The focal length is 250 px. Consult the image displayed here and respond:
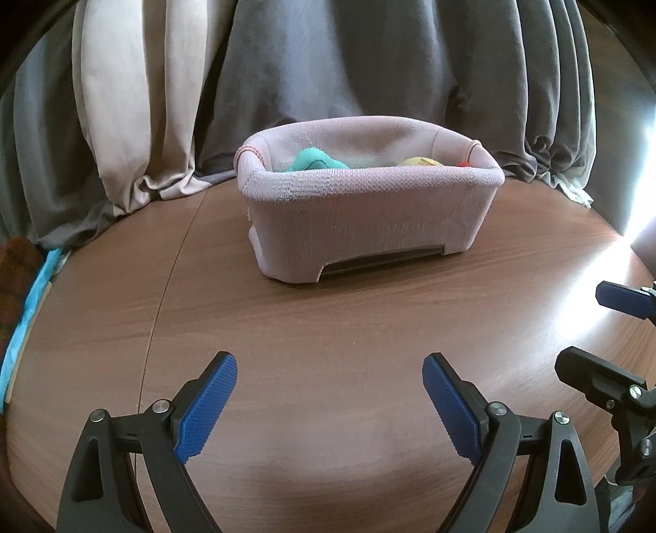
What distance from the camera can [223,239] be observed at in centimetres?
28.8

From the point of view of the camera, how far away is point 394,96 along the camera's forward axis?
1.201ft

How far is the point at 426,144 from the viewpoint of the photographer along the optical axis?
0.245 meters

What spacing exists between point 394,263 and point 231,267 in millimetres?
166

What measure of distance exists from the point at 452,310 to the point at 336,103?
16.57 inches

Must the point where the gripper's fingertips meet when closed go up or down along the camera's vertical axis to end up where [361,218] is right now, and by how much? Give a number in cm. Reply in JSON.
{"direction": "up", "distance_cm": 8.2}

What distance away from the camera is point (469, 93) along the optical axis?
1.144 feet

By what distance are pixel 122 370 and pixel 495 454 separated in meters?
0.269

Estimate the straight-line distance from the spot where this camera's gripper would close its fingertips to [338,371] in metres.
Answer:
0.047

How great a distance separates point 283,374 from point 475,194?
20.6 cm

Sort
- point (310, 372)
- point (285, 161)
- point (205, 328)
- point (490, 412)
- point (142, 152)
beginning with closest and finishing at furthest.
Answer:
point (490, 412) → point (310, 372) → point (205, 328) → point (285, 161) → point (142, 152)

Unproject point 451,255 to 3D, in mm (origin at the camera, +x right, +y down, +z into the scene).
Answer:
(131, -32, 247)

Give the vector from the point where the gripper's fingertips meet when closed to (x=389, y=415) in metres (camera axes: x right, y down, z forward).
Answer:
(0.040, 0.050, 0.015)

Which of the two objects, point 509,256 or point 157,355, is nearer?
point 157,355

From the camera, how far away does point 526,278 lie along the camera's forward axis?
0.218 meters

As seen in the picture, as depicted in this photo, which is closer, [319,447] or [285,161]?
[319,447]

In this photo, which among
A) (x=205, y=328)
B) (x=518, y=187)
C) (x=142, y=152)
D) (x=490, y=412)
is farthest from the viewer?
(x=518, y=187)

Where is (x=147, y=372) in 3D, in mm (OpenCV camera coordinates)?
(-156, 75, 168)

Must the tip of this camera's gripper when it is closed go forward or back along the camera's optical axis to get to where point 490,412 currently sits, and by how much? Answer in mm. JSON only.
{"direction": "back", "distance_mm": 67}

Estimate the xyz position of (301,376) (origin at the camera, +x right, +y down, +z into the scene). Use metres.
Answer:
(-0.019, 0.064, 0.169)

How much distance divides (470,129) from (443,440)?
22.15 inches

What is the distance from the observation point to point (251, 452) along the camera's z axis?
0.430 feet

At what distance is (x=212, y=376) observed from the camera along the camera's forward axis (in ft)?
0.292

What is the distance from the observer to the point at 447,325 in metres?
0.189

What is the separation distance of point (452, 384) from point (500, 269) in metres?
0.212

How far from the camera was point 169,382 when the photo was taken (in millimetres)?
163

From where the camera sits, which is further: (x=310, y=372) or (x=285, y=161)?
(x=285, y=161)
